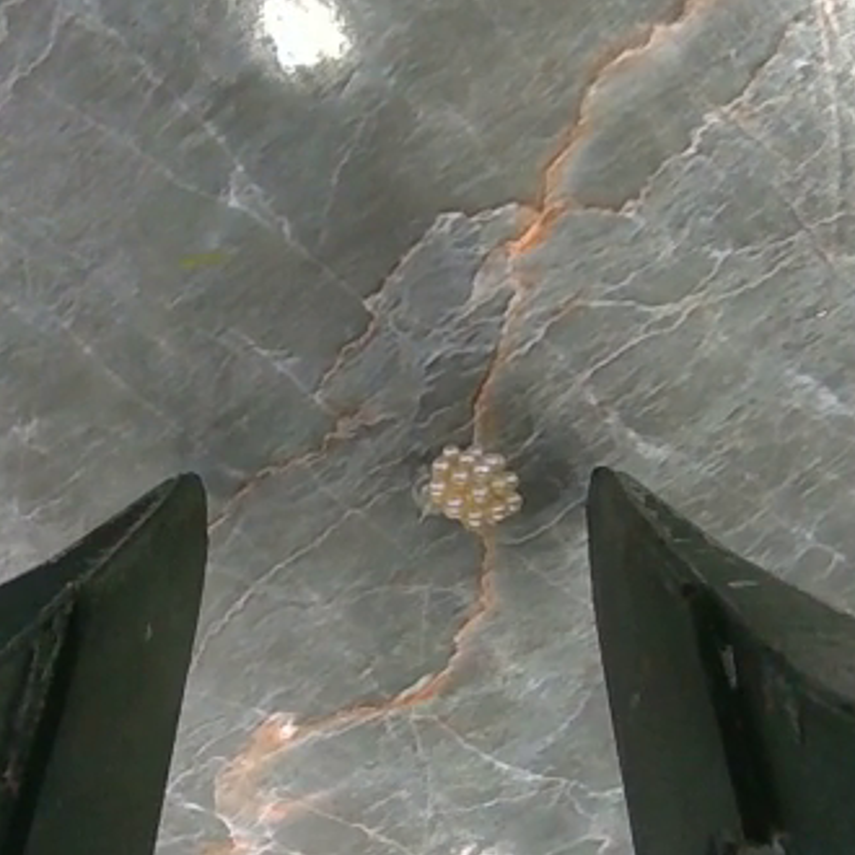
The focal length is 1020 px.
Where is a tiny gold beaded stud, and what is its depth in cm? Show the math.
Location: (470, 490)
Edge pixels: (434, 466), (517, 510)
Apparent size = sqrt((517 - 434)^2 + (510 - 466)^2) = 94 px
Actual size: about 1.3 cm
Depth = focal length * actual size / apparent size = 1020 * 1.3 / 94 = 14.1 cm
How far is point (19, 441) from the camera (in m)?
0.154
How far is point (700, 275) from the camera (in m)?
0.142
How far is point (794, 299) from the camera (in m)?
0.143
